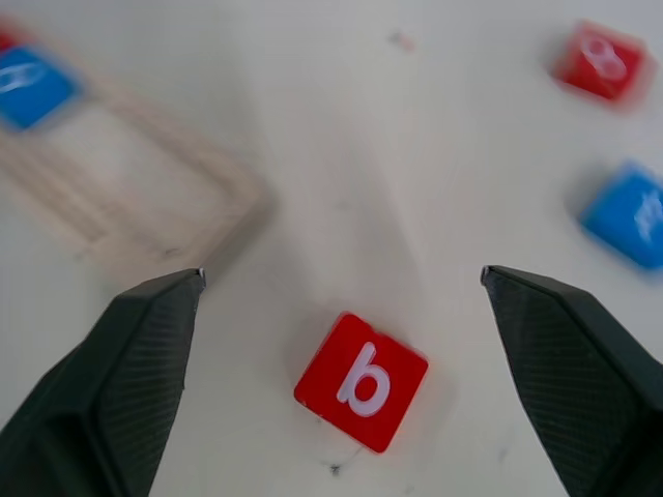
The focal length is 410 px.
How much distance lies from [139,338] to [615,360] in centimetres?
7.5

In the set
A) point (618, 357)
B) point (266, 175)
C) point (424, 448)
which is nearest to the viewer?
point (618, 357)

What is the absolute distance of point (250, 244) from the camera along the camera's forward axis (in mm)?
172

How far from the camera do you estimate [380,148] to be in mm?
191

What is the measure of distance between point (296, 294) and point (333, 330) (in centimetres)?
2.1

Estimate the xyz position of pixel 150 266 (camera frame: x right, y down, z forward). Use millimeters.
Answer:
(-71, 7, 165)

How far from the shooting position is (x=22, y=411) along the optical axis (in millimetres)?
59

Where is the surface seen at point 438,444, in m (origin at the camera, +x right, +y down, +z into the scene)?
(0.037, 0.065, 0.134)

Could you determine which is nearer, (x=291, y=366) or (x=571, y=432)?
(x=571, y=432)

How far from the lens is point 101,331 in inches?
2.63

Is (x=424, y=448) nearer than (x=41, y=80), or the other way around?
(x=424, y=448)

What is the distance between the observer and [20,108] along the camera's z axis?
20.3cm

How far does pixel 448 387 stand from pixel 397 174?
9.4cm

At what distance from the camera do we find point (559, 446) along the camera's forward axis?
0.241 ft

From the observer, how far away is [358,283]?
0.533 ft

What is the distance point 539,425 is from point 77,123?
22.4 cm

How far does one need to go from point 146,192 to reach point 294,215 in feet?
0.221

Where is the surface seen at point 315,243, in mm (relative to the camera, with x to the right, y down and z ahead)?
(-4, -2, 171)

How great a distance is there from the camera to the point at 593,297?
75 millimetres

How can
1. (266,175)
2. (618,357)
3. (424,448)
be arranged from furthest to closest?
(266,175), (424,448), (618,357)

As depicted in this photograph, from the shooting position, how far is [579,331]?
2.66 inches

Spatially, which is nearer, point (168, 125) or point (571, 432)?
point (571, 432)

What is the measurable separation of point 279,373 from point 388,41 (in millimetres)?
182
